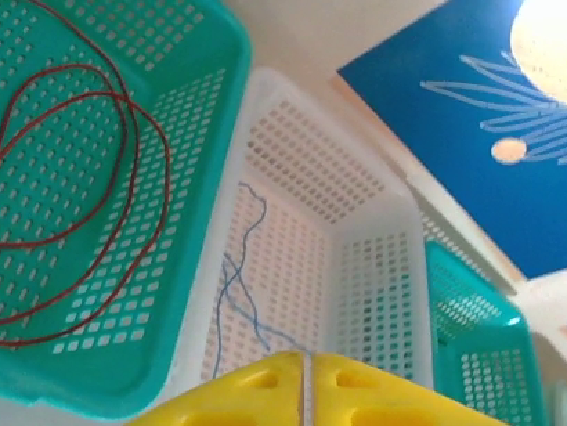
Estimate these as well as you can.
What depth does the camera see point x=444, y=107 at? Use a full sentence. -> The camera depth at point x=444, y=107 is 54.6 centimetres.
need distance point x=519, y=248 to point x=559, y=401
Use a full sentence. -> The real-world distance between point x=519, y=248 and point x=559, y=401 is approximately 25.0 centimetres.
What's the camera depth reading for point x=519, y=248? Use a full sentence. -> The camera is separated from point x=519, y=248 by 68.7 centimetres.
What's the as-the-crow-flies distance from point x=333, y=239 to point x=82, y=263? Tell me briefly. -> Straight-line distance, point x=333, y=239 to point x=82, y=263: 31.0 centimetres.
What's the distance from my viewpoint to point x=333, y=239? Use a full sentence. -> The distance from the camera to point x=333, y=239 is 63.1 centimetres.
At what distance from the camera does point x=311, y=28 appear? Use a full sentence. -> Point x=311, y=28 is at a depth of 50.5 centimetres.
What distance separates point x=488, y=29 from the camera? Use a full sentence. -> Along the camera's viewing axis, point x=488, y=29 is 47.3 centimetres out.
